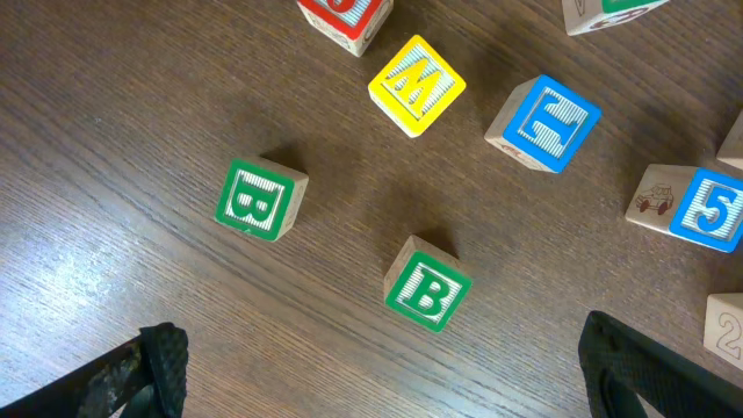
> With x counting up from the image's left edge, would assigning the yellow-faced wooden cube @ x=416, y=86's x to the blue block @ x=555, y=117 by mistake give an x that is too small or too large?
Too small.
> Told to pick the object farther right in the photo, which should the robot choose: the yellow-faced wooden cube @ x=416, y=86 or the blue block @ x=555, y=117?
The blue block.
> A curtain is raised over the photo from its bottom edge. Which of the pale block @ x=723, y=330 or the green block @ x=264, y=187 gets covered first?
The pale block.
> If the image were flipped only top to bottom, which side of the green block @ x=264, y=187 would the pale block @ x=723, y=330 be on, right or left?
Right.
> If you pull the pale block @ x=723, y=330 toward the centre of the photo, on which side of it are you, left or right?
Left.
